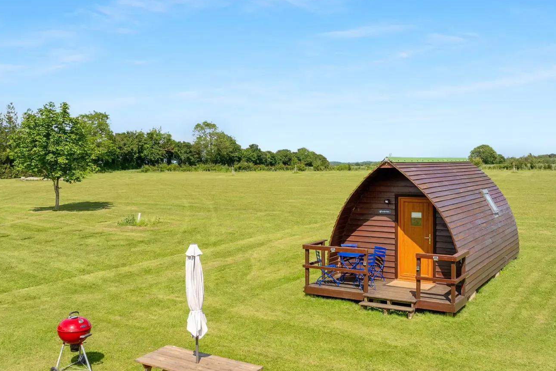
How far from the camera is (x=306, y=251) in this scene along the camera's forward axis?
15118 millimetres

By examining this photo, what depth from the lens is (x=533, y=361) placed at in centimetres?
1044

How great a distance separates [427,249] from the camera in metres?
15.1

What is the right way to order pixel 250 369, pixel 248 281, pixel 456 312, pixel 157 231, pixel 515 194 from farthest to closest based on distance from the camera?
pixel 515 194 > pixel 157 231 > pixel 248 281 > pixel 456 312 > pixel 250 369

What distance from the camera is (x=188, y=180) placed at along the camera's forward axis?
72252 millimetres

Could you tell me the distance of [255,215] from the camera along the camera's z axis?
108ft

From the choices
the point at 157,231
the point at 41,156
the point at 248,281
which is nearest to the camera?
the point at 248,281

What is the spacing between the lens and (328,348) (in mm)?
11082

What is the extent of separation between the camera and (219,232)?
26495 millimetres

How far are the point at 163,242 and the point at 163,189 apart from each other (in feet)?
103

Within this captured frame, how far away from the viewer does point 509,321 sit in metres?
12.8

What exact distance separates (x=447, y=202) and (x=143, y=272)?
10.9 metres

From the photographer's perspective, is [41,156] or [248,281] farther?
[41,156]

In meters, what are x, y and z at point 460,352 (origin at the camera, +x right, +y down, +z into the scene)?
(3.90, 3.57, 10.89)

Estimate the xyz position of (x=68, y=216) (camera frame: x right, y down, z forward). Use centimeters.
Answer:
(-1364, 205, 3182)

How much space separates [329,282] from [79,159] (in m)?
26.5

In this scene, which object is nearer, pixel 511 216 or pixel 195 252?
pixel 195 252

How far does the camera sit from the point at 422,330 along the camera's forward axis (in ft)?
40.0

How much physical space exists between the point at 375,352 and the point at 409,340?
116 centimetres

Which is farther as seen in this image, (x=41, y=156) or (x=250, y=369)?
(x=41, y=156)

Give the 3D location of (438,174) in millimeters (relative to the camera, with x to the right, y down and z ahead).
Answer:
(5093, -345, 15850)

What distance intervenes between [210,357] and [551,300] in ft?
35.6

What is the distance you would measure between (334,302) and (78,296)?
312 inches
